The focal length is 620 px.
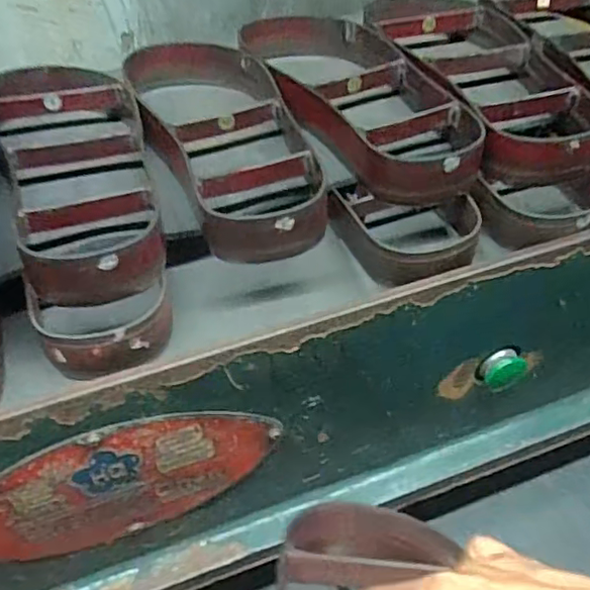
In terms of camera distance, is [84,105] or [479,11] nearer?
[84,105]

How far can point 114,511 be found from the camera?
0.443 m

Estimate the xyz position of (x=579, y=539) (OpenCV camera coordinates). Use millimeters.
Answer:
(280, 241, 610)

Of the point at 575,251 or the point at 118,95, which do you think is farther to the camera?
the point at 118,95

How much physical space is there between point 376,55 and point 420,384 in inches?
12.74

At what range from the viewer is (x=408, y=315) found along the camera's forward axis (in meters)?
0.425

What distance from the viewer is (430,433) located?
54.2 centimetres

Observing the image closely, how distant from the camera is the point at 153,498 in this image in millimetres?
450

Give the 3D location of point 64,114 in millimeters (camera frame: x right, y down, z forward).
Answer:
(-192, -150, 515)

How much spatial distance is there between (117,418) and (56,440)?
0.124 feet

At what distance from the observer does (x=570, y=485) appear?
638 millimetres

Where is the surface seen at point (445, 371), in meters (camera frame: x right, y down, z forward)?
(0.121, 0.061, 0.498)

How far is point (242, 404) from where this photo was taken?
0.422m

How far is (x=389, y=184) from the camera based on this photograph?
439 millimetres

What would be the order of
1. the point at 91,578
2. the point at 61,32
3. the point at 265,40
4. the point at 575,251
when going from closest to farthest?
the point at 575,251
the point at 91,578
the point at 265,40
the point at 61,32

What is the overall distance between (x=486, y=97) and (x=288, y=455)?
0.362 meters

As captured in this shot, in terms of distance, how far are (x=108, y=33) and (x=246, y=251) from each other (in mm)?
1184

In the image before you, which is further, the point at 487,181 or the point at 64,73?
the point at 64,73

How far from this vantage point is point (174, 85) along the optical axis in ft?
1.855

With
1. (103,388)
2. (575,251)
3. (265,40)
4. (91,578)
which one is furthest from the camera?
(265,40)

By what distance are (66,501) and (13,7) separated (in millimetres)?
1196

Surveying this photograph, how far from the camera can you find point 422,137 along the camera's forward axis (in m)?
0.499

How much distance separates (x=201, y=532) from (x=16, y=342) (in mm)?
219
